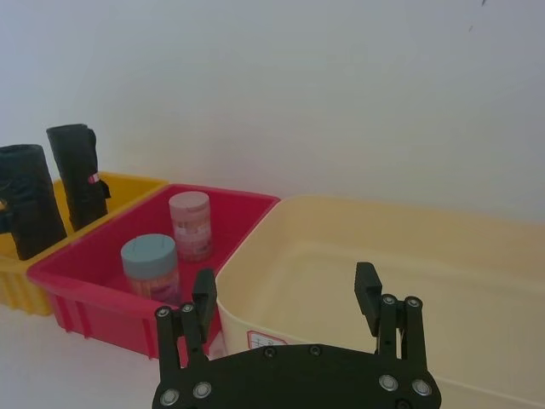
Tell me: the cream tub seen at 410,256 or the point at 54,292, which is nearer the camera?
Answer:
the point at 54,292
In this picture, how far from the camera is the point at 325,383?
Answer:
about 0.103 meters
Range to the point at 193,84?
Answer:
about 0.504 meters
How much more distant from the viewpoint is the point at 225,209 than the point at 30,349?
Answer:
about 0.164 meters
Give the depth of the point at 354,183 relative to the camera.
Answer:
about 0.483 meters
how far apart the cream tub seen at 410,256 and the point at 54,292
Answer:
about 0.392 meters
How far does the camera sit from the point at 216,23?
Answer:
about 0.454 meters
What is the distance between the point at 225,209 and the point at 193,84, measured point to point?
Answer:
about 0.197 meters
